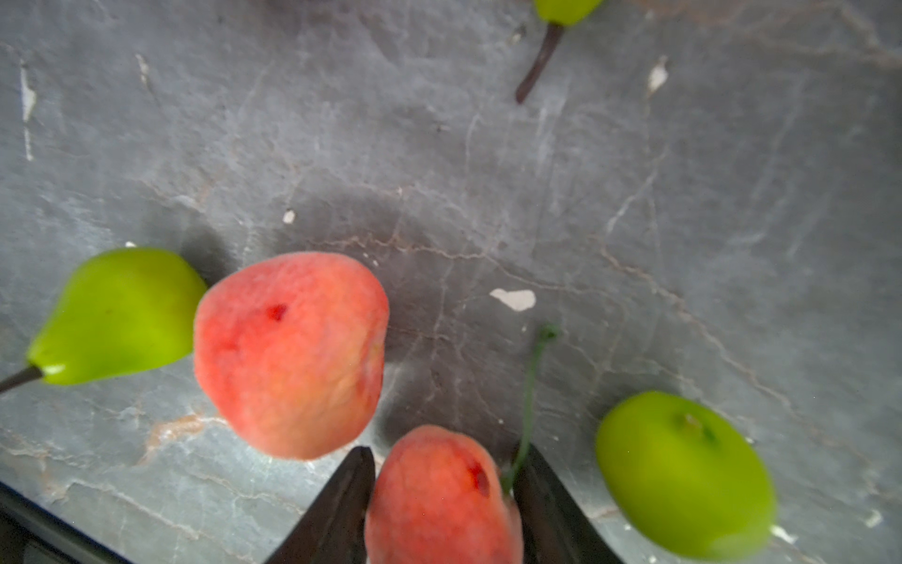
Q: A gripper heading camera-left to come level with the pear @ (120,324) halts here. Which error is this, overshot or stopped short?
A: stopped short
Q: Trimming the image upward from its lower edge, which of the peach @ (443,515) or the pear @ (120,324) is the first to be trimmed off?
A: the peach
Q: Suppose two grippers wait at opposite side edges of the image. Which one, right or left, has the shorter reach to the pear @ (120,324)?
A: left
